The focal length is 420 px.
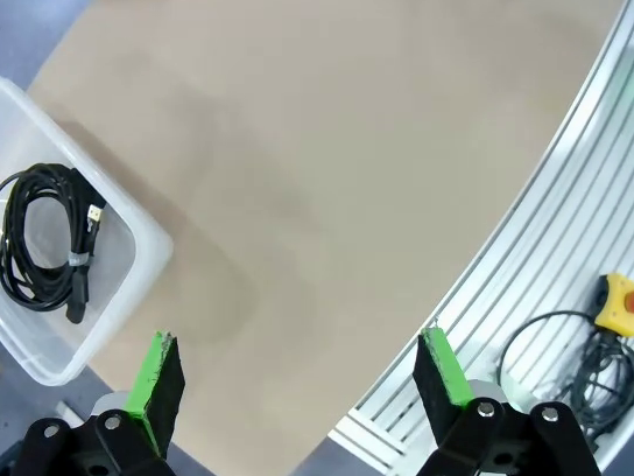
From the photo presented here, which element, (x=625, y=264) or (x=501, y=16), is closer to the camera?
(x=501, y=16)

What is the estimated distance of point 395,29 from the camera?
17.34 inches

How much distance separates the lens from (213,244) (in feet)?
1.484

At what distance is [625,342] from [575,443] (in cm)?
64.4

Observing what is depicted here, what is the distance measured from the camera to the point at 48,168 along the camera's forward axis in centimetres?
40.0

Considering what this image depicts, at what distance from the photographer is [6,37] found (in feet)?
4.682

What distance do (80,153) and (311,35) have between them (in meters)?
0.283

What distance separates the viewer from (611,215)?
0.566 metres

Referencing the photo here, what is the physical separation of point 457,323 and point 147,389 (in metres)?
0.542

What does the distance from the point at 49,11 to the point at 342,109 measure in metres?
1.772

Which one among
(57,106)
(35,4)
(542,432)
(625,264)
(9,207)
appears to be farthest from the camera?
(35,4)

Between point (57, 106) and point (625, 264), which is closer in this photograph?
point (57, 106)

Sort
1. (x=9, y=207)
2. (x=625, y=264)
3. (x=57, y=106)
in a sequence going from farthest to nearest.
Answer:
(x=625, y=264) > (x=57, y=106) > (x=9, y=207)

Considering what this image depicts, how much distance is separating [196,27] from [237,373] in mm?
412

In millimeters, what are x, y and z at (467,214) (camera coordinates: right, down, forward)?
(163, -25, 436)

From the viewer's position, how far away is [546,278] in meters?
0.574

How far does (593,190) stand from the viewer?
0.568m

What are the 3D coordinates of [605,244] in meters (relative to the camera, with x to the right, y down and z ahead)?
(0.462, 0.012, 0.567)

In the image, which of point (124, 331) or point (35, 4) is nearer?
point (124, 331)

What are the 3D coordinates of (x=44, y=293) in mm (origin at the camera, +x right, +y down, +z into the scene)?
(-301, 63, 398)

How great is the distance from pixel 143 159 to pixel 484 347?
530 millimetres

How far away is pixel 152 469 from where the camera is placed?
0.079m

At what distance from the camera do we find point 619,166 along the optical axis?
564 millimetres
